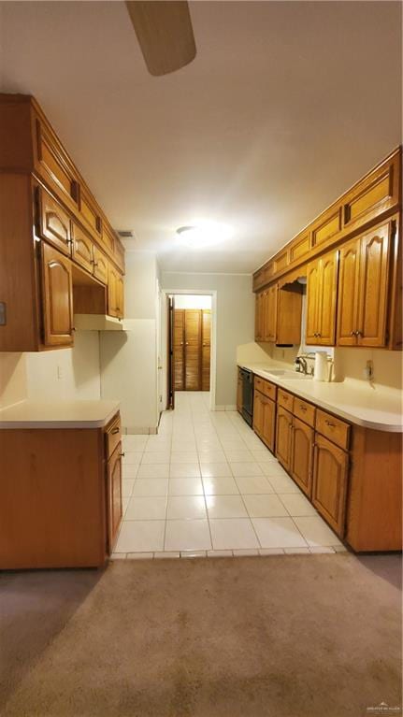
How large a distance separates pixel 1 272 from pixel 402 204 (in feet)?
7.29

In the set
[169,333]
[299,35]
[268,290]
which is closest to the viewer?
[299,35]

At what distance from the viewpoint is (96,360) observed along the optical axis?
376 cm

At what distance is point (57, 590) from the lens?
156 cm

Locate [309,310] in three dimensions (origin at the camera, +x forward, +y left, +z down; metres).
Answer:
(2.84, -1.06, -0.47)

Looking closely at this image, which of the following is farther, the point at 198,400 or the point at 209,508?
the point at 198,400

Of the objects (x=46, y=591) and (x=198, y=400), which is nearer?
(x=46, y=591)

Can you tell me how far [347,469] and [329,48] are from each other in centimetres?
208

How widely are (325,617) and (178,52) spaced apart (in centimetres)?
241

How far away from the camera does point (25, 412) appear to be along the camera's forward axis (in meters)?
1.69

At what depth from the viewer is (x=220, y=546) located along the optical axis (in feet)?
6.18

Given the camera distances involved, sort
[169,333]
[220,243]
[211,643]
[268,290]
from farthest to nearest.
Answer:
[169,333], [268,290], [220,243], [211,643]

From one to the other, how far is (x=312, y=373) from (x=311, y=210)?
1816 mm

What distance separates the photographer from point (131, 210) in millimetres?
2490

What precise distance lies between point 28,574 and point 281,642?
140 cm

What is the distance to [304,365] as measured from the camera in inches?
143

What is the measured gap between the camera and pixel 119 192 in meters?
2.16

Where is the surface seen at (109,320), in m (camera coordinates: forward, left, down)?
(2.83, 0.90, -0.38)

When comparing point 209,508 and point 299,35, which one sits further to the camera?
point 209,508

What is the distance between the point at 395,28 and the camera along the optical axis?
3.37ft

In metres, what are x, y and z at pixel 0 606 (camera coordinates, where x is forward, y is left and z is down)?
(1.46, 1.02, 1.26)

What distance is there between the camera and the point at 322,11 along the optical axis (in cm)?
97

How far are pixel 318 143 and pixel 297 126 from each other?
7.8 inches
